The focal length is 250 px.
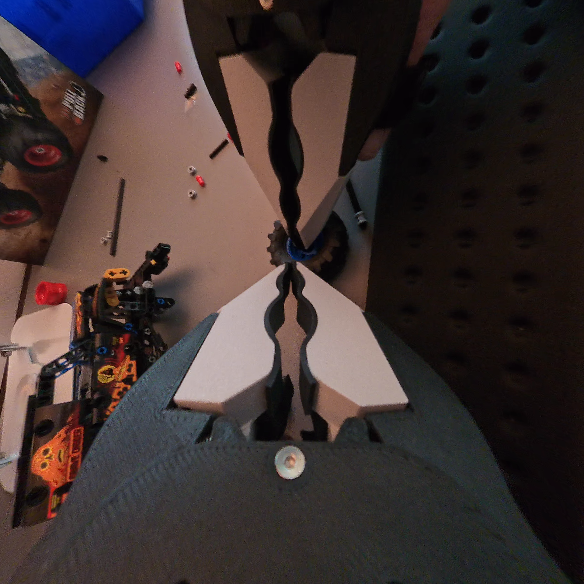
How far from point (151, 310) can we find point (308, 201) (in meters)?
0.16

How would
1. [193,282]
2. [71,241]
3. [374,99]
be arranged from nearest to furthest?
[374,99]
[193,282]
[71,241]

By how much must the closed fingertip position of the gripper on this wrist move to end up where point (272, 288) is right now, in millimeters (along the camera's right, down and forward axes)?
(-9, 14, -42)

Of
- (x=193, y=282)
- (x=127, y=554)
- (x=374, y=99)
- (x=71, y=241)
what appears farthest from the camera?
(x=71, y=241)

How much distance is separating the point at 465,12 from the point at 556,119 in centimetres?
8.5

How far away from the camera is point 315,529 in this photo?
0.04m

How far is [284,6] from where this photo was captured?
3.11 inches

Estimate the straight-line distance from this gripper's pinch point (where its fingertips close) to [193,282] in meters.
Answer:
0.12

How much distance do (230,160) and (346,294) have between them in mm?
171

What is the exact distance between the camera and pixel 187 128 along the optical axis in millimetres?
262

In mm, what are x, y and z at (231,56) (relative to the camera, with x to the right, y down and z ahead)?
(-25, -97, 101)

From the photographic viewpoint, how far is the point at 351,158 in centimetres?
10.4

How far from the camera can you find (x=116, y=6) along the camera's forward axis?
30.3 cm

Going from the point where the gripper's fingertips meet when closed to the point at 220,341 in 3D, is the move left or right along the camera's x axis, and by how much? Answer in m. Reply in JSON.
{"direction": "left", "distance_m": 0.024}

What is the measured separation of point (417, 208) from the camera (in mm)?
141

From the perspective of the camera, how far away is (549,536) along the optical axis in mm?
103

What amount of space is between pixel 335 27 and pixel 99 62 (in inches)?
18.98

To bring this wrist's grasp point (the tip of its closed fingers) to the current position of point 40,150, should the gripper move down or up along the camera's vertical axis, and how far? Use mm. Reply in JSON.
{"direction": "up", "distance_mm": 166}

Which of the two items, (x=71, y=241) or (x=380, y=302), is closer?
(x=380, y=302)

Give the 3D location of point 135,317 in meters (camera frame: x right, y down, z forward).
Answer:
(-0.138, 0.022, 0.217)

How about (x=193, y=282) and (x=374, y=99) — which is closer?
(x=374, y=99)

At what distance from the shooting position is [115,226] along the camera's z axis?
11.36 inches

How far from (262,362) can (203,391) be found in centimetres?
1.8

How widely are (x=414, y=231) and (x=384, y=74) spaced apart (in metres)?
0.08

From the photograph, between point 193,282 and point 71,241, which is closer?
point 193,282

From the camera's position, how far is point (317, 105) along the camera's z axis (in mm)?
97

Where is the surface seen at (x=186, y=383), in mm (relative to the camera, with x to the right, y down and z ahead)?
(-30, 26, 69)
